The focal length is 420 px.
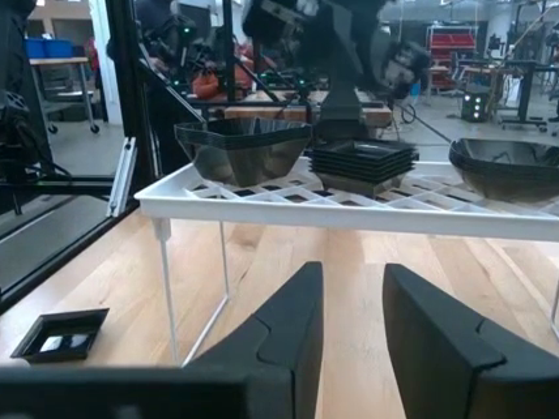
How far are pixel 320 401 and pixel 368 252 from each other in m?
0.27

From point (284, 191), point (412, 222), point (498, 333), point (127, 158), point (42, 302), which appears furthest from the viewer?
point (127, 158)

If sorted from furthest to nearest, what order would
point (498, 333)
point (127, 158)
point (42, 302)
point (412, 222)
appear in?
point (127, 158) > point (42, 302) > point (412, 222) > point (498, 333)

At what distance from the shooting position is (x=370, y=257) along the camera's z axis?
53.2 centimetres

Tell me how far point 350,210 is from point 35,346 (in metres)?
0.30

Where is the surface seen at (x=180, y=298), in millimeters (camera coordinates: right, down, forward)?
(-103, 94, 456)

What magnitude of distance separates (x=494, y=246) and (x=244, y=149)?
0.40 meters

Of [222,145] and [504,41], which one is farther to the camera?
[504,41]

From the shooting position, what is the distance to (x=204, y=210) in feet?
0.97

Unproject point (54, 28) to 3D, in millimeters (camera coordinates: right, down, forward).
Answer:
(-1848, -1496, 3691)

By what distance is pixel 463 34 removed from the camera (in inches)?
142.71

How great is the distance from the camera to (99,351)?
0.38m

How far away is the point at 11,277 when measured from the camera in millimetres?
508

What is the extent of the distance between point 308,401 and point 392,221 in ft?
0.65

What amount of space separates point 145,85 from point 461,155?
585mm

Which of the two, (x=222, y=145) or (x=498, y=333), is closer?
(x=498, y=333)

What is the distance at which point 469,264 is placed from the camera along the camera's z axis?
0.51m

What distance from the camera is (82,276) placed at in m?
0.51

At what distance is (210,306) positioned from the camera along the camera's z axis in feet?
1.44

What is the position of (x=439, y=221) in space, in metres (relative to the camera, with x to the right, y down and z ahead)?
(0.100, 0.007, 0.257)

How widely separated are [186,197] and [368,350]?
0.667 feet

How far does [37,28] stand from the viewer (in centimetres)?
367.3

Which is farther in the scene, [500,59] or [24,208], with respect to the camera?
[500,59]
